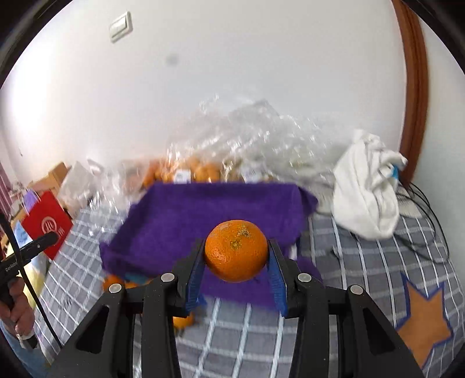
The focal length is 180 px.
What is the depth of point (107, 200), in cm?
39.7
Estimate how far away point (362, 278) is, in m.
0.186
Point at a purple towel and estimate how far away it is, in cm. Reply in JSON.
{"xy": [160, 230], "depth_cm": 32.3}
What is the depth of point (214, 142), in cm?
42.8
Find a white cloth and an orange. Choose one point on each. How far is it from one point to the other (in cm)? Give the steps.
White cloth: at (365, 206), depth ~ 21.1 cm
Orange: at (236, 246), depth ~ 10.5 cm
Gap in the image plane ~ 19.0 cm
Depth gap = 21.1 - 10.5 = 10.6 cm
Straight-line distance = sqrt(gap in the image plane**2 + depth gap**2) = sqrt(19.0**2 + 10.6**2) = 21.8 cm
